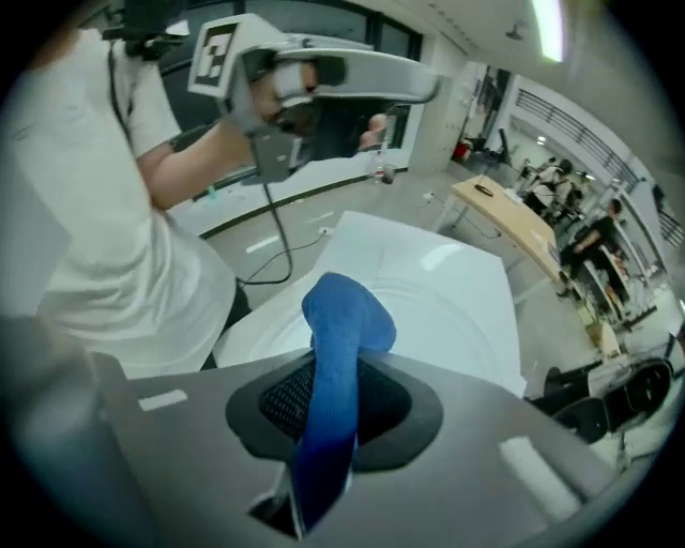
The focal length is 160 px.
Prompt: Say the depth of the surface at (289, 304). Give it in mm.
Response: 447 mm

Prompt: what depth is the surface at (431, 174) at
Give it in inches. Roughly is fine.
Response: 99 in

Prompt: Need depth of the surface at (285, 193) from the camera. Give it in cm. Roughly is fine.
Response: 192 cm

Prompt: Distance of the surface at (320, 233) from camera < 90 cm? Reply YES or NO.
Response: NO

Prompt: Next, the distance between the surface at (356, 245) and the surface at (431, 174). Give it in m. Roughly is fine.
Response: 3.31 m

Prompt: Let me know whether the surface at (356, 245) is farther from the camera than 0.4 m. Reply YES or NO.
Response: NO

